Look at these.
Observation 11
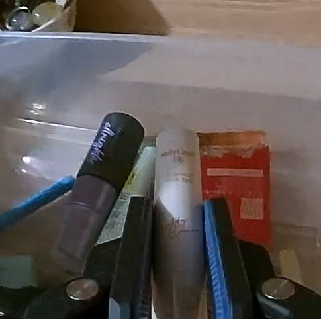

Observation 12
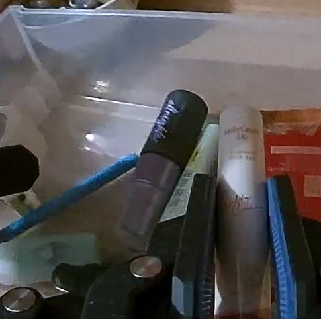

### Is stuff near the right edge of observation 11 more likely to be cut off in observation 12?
Yes

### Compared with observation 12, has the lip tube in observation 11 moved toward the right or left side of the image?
Left

